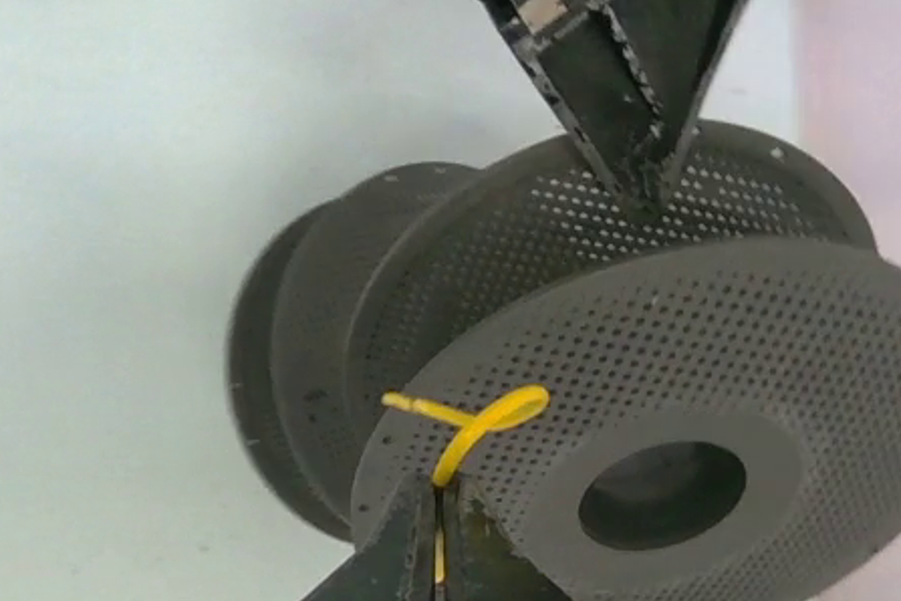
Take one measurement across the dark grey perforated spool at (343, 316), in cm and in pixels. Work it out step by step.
True span ≈ 14.7 cm
Endpoints: (292, 453), (401, 166)
Span in the image = sqrt((401 - 292)^2 + (453 - 166)^2) = 307 px
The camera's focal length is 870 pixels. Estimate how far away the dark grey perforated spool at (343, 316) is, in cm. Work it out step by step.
Distance from the camera = focal length * true span / span in the image = 870 * 14.7 / 307 = 41.7 cm
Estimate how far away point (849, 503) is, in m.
0.282
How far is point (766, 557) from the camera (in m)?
0.297
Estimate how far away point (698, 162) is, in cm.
26.4
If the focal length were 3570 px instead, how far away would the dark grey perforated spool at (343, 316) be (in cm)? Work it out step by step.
Distance from the camera = focal length * true span / span in the image = 3570 * 14.7 / 307 = 170.9 cm
